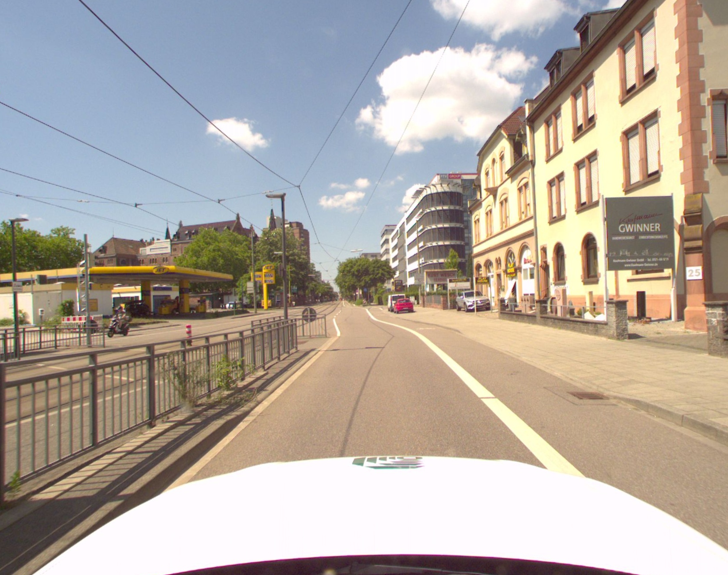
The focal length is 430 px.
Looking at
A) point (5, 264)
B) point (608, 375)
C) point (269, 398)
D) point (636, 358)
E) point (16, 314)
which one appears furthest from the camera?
point (5, 264)

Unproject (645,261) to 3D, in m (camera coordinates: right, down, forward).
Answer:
(8.61, -0.78, 12.74)

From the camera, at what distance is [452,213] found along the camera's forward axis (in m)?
75.6

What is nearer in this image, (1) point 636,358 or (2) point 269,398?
(2) point 269,398

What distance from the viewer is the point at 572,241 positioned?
802 inches

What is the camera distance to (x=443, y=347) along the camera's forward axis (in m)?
12.6

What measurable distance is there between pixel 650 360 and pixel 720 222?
7507mm

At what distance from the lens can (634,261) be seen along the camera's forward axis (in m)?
12.8

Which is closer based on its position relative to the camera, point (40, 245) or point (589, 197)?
point (589, 197)

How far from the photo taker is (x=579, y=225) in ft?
64.3

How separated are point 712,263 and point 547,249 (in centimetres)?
1083

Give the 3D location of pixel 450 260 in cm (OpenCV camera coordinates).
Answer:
(1485, -445, 7174)

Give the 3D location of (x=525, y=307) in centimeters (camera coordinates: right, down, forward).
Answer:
(826, 102, 2141)

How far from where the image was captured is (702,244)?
11.9 m

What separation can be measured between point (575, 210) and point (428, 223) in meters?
58.3

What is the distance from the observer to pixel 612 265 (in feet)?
42.0

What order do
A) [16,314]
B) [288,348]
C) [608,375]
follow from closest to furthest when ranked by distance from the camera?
1. [608,375]
2. [288,348]
3. [16,314]

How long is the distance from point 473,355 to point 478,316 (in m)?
16.8

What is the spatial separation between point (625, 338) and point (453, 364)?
568cm

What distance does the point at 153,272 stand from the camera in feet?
151

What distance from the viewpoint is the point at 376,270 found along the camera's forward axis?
262 ft

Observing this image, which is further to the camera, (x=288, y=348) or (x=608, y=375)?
(x=288, y=348)

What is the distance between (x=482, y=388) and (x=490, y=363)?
2.74 metres
